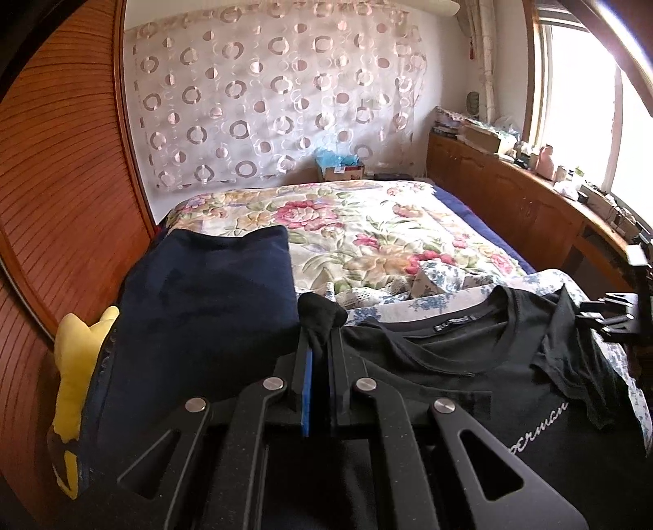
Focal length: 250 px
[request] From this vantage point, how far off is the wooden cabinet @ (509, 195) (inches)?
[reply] 47.8 in
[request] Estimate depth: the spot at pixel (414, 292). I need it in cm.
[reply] 65.4 cm
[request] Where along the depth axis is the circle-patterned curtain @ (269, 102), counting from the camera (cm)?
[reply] 144.1 cm
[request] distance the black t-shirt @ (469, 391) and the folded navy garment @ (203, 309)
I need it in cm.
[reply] 23.8 cm
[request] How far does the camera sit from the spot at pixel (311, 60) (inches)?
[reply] 51.1 in
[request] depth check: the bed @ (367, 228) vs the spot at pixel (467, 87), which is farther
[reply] the spot at pixel (467, 87)
